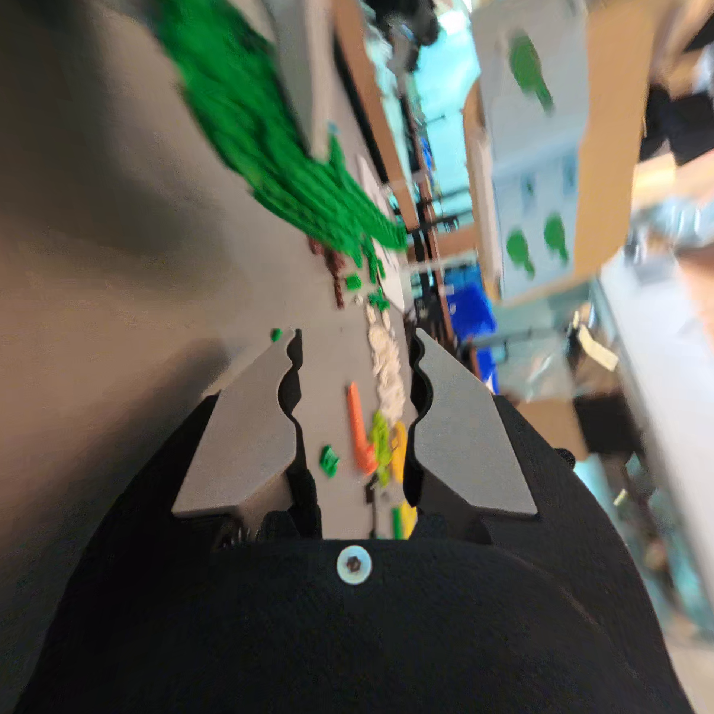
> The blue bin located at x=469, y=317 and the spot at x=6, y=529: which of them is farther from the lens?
The blue bin located at x=469, y=317
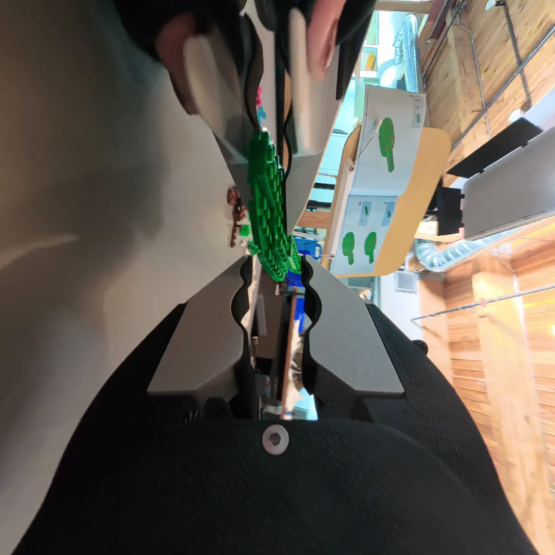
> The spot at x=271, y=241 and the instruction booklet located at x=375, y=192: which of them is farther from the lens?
The instruction booklet located at x=375, y=192
